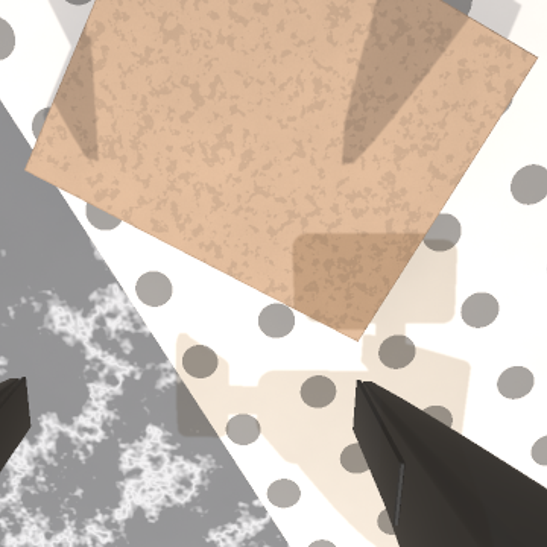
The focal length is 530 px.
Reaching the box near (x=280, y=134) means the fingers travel 0.033 meters right, 0.074 meters up and 0.104 meters forward.
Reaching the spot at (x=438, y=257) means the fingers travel 0.124 meters right, 0.010 meters up and 0.141 meters forward.
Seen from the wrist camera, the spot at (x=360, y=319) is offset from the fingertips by 0.074 meters right.
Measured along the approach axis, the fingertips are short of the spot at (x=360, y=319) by 0.102 meters.
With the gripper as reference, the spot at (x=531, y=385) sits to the right.
